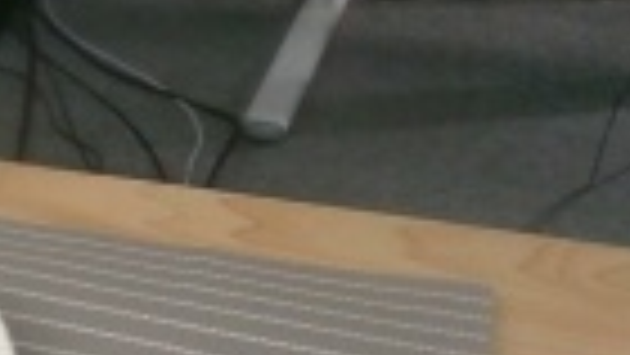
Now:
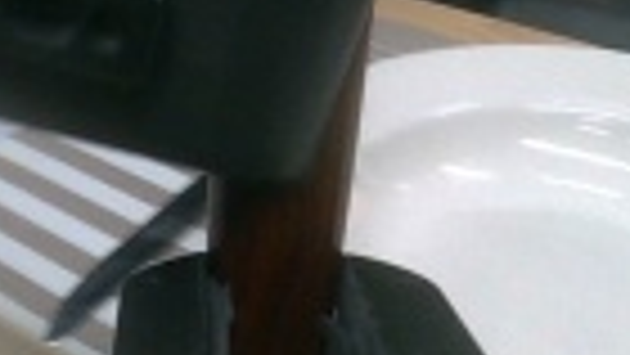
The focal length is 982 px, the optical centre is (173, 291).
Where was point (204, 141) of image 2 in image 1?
moved
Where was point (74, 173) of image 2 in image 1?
out of view
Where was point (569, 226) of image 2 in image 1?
out of view
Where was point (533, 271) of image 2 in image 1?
out of view
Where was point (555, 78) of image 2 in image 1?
out of view
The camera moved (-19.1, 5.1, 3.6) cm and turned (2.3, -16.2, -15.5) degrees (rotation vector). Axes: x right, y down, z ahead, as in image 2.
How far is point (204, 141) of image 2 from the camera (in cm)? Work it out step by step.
In image 1: it moved, so can't triangulate
Depth by eye ≈ 7.3 cm
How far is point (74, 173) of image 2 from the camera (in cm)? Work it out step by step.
In image 1: out of view, so can't triangulate
Depth by eye ≈ 38.1 cm
